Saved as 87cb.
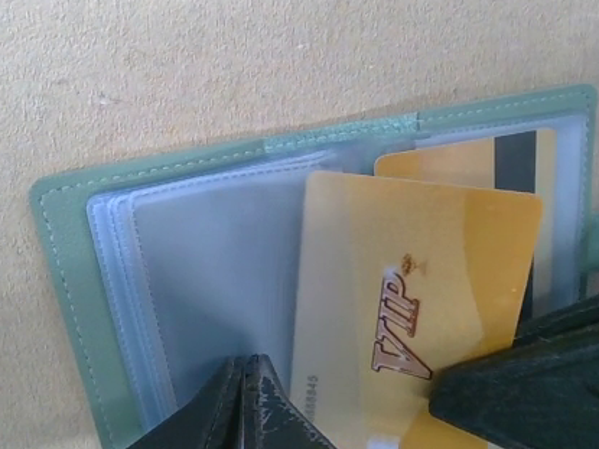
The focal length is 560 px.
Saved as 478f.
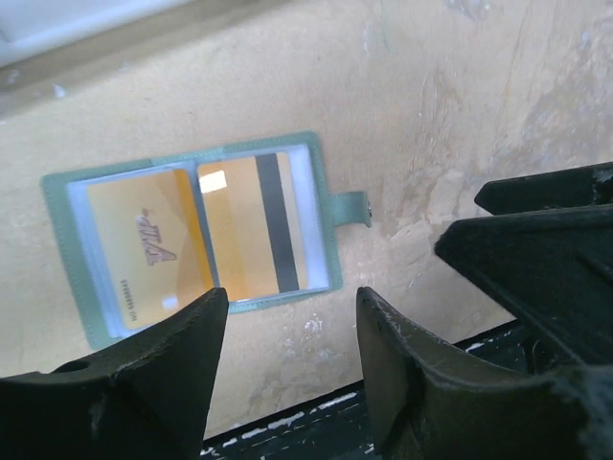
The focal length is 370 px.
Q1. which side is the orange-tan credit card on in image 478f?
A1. left

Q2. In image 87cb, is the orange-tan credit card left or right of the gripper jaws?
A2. right

